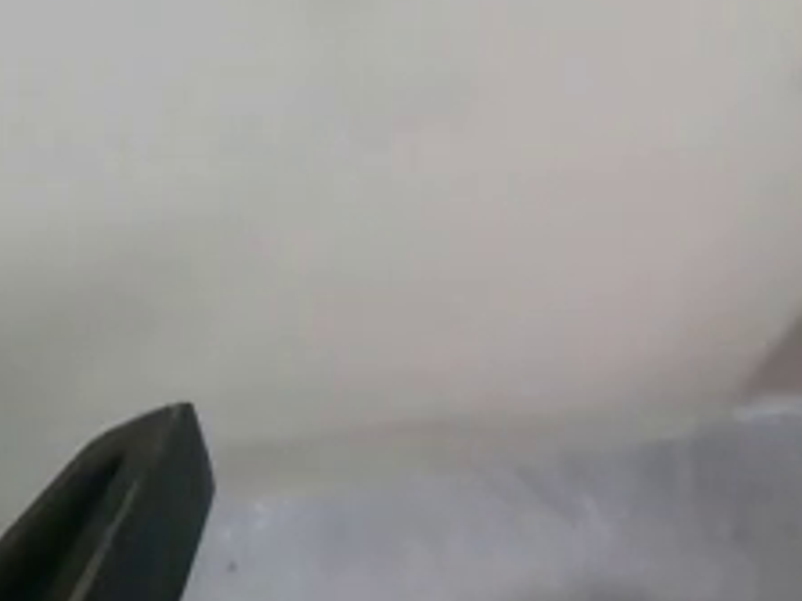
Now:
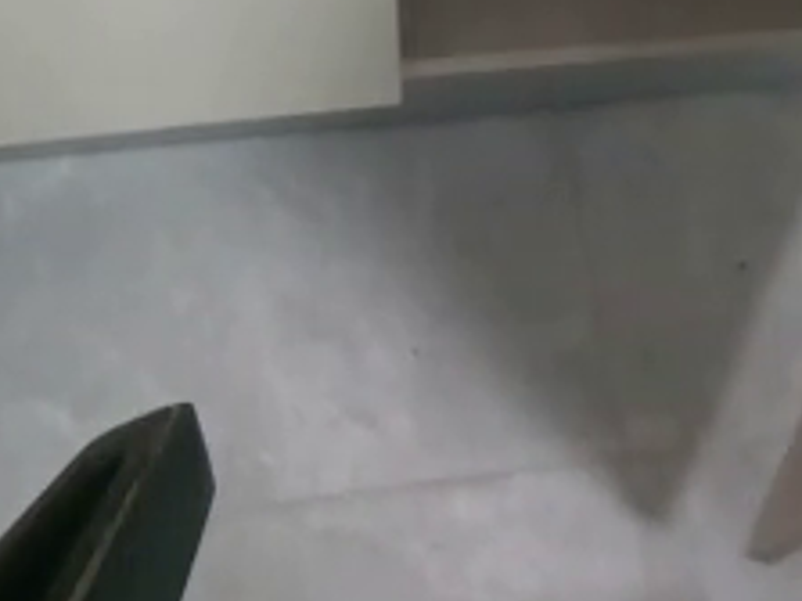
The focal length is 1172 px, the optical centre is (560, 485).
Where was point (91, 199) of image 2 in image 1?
[334, 514]
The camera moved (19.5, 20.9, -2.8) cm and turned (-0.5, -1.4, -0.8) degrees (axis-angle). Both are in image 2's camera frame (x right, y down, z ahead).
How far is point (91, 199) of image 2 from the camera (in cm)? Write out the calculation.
Same point in image 1: (334, 514)
Lens distortion: small
Corrected for the turn = (334, 514) rotated by (0.5, 1.4, 0.8) degrees = (363, 501)
Parallax in y = 501 − 199 = 302 px
Pixels from centre = 501 − 485 = 16 px
Depth = (focal length × move down − pixels from centre × move ahead) / parallax = (1172 × 20.9 − 16 × (-2.8)) / 302 = (24494.8 − (-44.8)) / 302 = 24539.6 / 302 = 81.3 cm
